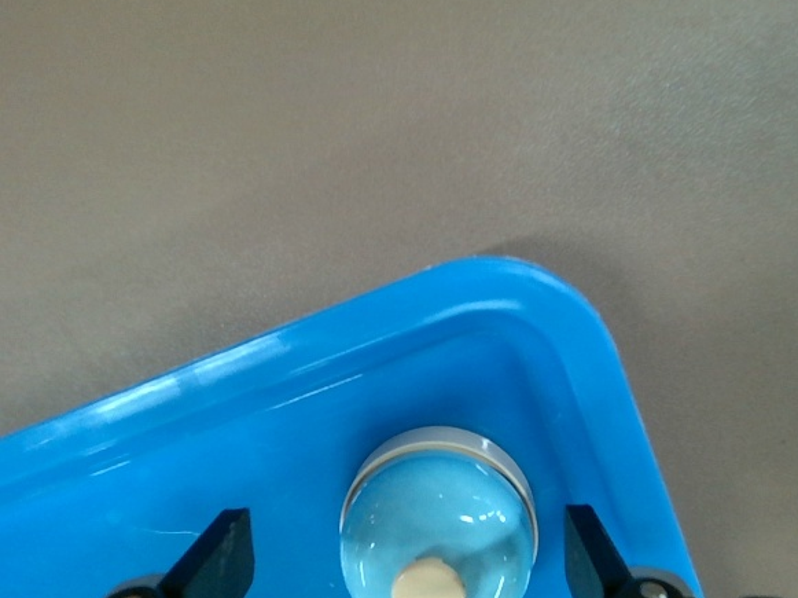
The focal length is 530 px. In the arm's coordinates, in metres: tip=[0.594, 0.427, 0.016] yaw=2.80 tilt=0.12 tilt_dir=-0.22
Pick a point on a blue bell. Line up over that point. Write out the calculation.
Blue bell: pixel (437, 545)
Going straight down, the gripper lands at: (407, 516)
Gap right in the image: about 0.011 m
Gap up in the image: about 0.002 m
Image right, in the arm's axes = (cos(yaw), sin(yaw)) = (cos(2.80), sin(2.80)) = (-0.942, 0.335)
Image up, in the arm's axes = (-sin(yaw), cos(yaw)) = (-0.335, -0.942)
Move = gap right * image right + gap up * image up = 0.011 * (-0.942, 0.335) + 0.002 * (-0.335, -0.942) = (-0.011, 0.002) m
Target = tip + move = (0.594, 0.427) + (-0.011, 0.002) = (0.583, 0.429) m
Length of the move = sqrt((-0.011)^2 + 0.002^2) = 0.011 m
Lined up before the move (within 0.02 m)? 0.011 < 0.02, so yes
